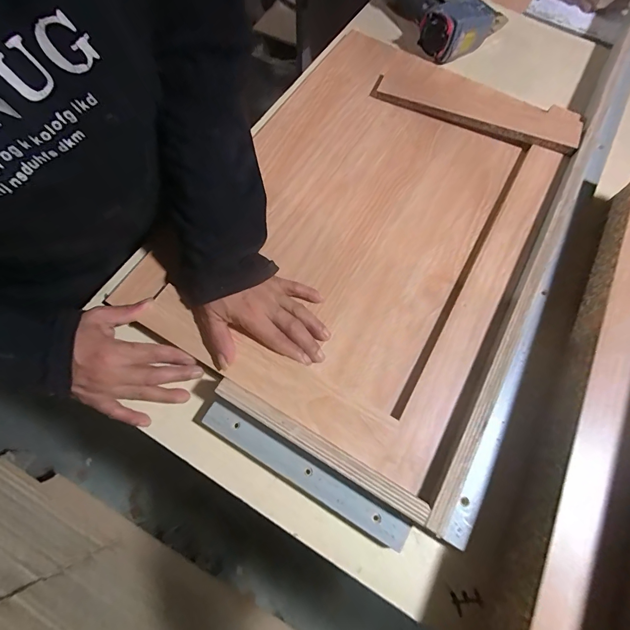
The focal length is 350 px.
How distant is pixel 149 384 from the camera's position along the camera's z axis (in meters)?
0.354

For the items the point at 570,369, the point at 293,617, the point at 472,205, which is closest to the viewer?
the point at 570,369

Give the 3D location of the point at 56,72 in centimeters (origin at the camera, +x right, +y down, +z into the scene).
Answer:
(-13.5, -12.6, 18.3)

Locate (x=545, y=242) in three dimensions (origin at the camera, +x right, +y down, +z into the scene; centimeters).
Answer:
(28.1, -8.8, 42.6)

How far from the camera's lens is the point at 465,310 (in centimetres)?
40.4

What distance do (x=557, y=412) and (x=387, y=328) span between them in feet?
0.631

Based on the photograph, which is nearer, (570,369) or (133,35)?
(133,35)

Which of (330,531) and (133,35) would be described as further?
(330,531)

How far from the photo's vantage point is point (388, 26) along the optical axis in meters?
0.609

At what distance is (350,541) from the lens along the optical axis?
334 mm

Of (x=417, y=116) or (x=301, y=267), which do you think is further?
(x=417, y=116)

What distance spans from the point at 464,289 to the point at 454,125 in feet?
0.881

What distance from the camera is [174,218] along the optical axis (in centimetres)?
36.2

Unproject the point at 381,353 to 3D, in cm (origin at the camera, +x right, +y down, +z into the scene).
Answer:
(7.5, 4.4, 39.5)

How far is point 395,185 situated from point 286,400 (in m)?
0.328

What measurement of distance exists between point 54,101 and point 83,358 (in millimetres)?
229

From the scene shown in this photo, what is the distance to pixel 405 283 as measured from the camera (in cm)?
42.8

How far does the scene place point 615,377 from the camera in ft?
1.091

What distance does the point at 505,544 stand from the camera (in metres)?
0.331

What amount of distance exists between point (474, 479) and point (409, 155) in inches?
16.68

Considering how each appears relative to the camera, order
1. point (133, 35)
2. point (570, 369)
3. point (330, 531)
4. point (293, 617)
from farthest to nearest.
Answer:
point (293, 617) → point (570, 369) → point (330, 531) → point (133, 35)

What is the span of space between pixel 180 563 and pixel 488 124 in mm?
1169

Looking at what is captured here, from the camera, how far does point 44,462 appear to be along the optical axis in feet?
3.704
